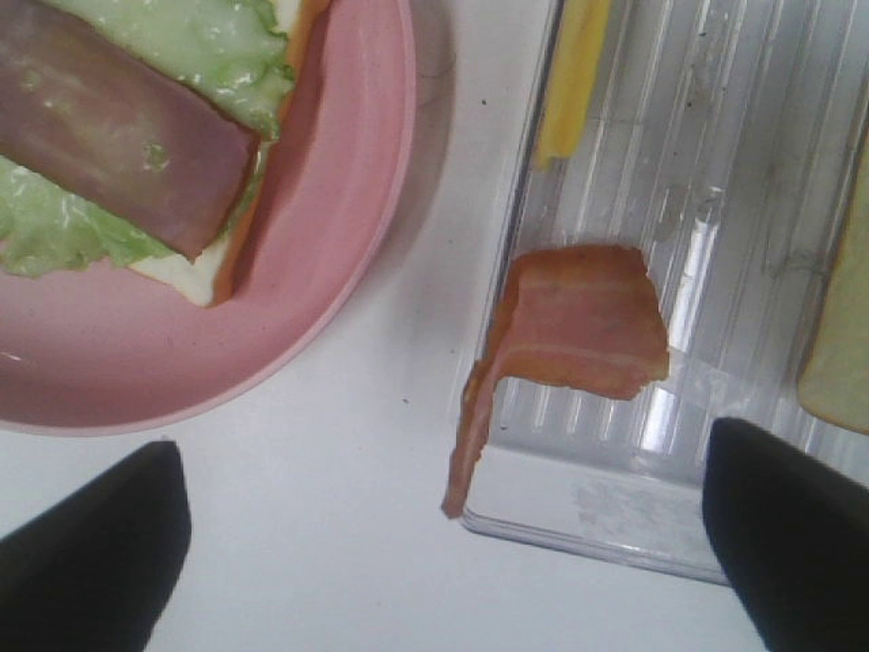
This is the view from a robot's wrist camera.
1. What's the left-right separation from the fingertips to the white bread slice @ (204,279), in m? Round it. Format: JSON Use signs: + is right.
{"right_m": -0.07}
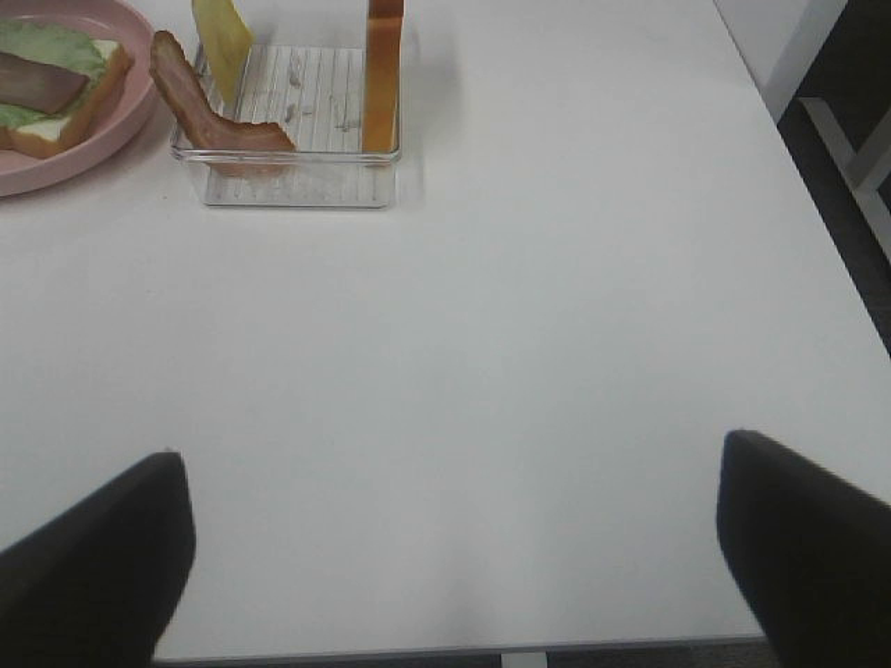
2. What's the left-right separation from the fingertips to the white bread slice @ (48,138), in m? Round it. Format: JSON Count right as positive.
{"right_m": -0.24}
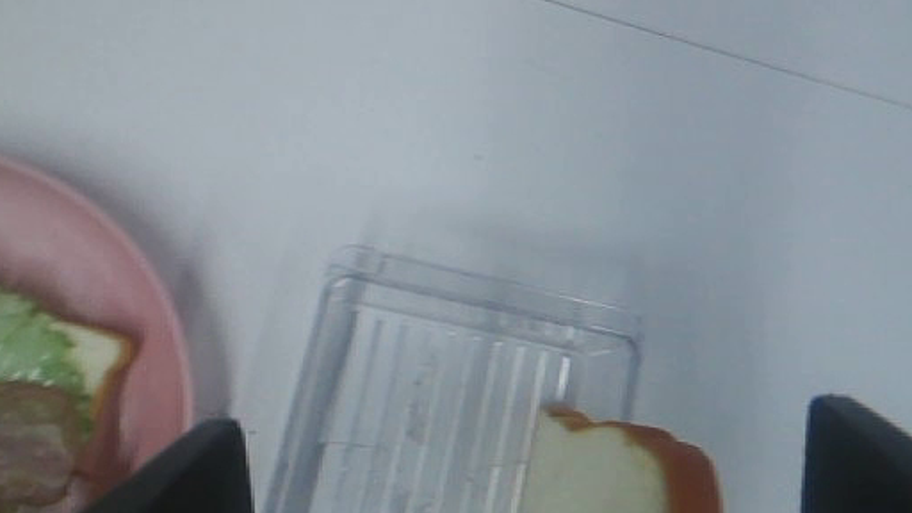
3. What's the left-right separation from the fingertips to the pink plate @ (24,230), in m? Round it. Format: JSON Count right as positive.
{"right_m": -0.19}
